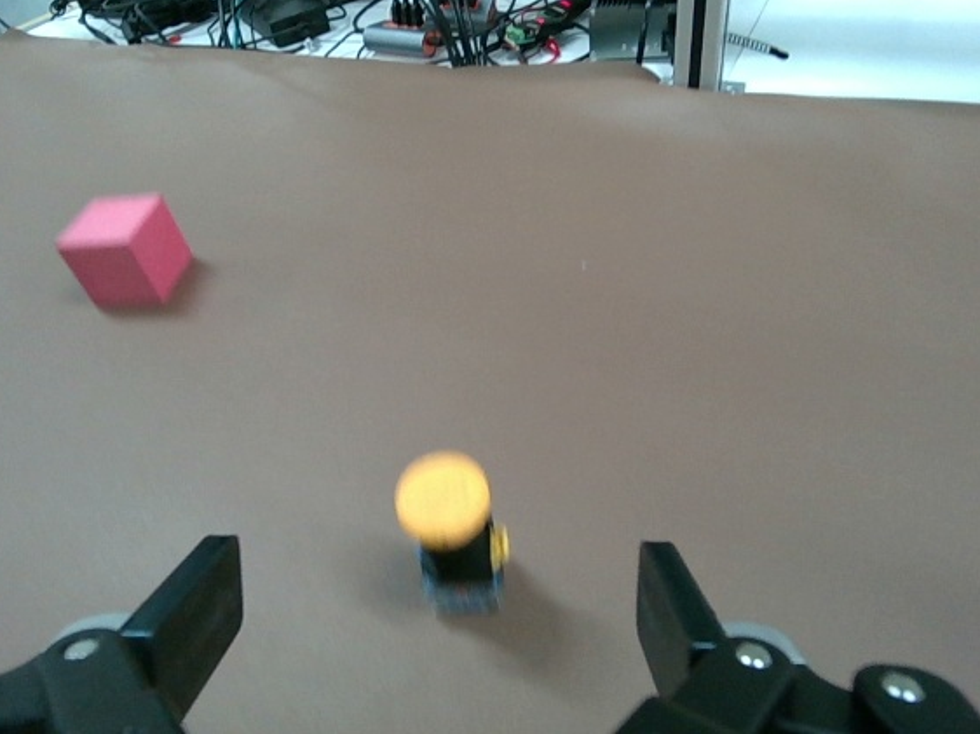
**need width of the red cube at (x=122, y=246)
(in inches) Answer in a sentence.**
From the image, the width of the red cube at (x=122, y=246) is estimated at 3.1 inches.

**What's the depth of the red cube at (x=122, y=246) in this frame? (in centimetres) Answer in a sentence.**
Relative to the camera, the red cube at (x=122, y=246) sits at a depth of 47.7 centimetres.

